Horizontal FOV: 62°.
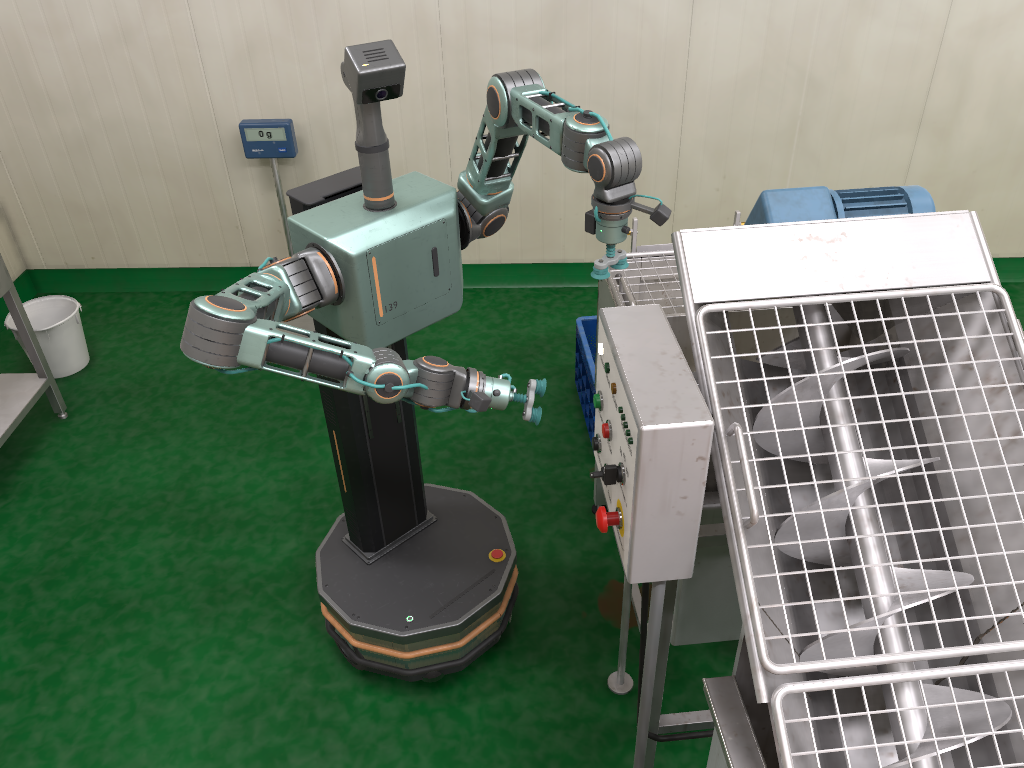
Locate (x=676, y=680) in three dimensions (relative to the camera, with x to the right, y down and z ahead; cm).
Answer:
(44.9, 80.9, 231.1)

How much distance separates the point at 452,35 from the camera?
3416 mm

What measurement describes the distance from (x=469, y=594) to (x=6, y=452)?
6.668 feet

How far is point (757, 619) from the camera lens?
117.6cm

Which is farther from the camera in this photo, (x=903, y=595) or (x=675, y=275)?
(x=675, y=275)

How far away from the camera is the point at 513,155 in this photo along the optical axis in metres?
1.70

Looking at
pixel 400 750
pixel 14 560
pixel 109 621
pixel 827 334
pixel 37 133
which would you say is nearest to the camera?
pixel 827 334

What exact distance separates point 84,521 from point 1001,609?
270.3 cm

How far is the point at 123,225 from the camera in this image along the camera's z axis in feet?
12.99

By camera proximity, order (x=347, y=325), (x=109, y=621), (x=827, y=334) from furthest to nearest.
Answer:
1. (x=109, y=621)
2. (x=347, y=325)
3. (x=827, y=334)

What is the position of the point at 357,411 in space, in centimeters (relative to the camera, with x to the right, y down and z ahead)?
(-37.8, 6.7, 207.4)

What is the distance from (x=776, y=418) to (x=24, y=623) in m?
2.29

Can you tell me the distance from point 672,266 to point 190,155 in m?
2.48

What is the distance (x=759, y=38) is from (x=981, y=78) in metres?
0.94

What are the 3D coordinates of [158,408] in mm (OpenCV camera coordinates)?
(-1406, 97, 3370)

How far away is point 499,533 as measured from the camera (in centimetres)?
242.3

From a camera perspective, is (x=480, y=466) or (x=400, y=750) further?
(x=480, y=466)

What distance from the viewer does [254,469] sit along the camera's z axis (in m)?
3.06

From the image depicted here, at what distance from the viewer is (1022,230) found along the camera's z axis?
3.85 metres

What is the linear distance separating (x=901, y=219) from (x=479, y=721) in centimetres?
159.5

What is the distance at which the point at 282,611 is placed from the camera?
8.329 ft

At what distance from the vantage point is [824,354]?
57.93 inches

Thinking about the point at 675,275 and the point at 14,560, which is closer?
the point at 675,275
